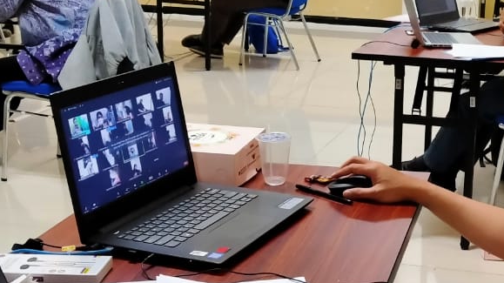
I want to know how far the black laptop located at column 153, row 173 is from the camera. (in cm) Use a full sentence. The photo places the black laptop located at column 153, row 173 at a depth of 136 cm.
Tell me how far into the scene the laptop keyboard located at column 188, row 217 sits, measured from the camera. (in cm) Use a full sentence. The laptop keyboard located at column 188, row 217 appears at a camera distance of 133 cm.
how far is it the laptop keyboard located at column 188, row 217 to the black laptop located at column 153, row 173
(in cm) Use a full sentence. The segment joining the laptop keyboard located at column 188, row 217 and the black laptop located at column 153, row 173 has a length of 7 cm.
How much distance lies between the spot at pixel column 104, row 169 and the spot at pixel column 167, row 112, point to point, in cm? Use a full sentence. The 3D distance between the spot at pixel column 104, row 169 and the spot at pixel column 167, row 112 comes to 13 cm.
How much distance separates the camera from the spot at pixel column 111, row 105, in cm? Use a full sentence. From where the picture was taken, the spot at pixel column 111, row 105 is about 129 cm away.
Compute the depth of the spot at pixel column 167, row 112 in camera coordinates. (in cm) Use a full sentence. From where the picture was taken, the spot at pixel column 167, row 112 is about 138 cm away.
